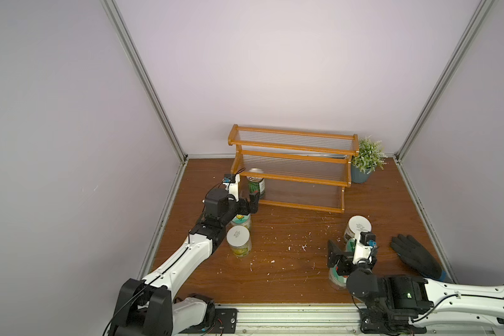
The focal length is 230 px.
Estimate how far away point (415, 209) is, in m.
1.069
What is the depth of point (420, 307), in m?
0.485
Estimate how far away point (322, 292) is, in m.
0.807
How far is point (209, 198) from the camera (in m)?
0.641
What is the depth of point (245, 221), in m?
0.903
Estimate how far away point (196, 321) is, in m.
0.615
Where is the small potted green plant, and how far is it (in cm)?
(371, 157), 98.1 cm
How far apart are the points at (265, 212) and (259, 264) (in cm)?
23.0
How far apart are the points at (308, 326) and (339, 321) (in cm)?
10.6
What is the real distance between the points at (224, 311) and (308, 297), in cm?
28.9
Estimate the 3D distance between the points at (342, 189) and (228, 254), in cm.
55.6
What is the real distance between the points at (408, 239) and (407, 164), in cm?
48.3
